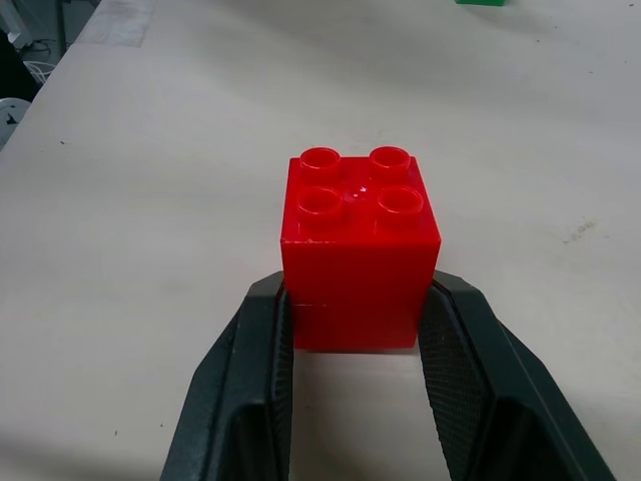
Prompt: Which object lies further away from the lens, the point at (356,451) or the point at (511,303)?
Response: The point at (511,303).

Prompt: From the point at (338,281), how far is the point at (511,303)? (Unit: millimetres)
Response: Approximately 58mm.

Prompt: Camera-wise, the point at (410,433) or the point at (306,47), which is closer?
Response: The point at (410,433).

Prompt: What is the depth value of the point at (338,281)? (Unit: millimetres)
Response: Approximately 79mm.

Prompt: Checking: how far is the point at (133,34) from my camera right now? (Unit: millimetres)
Response: Approximately 185mm.

Prompt: i need the depth for the point at (519,324)
(Unit: millimetres)
Response: Approximately 104mm.

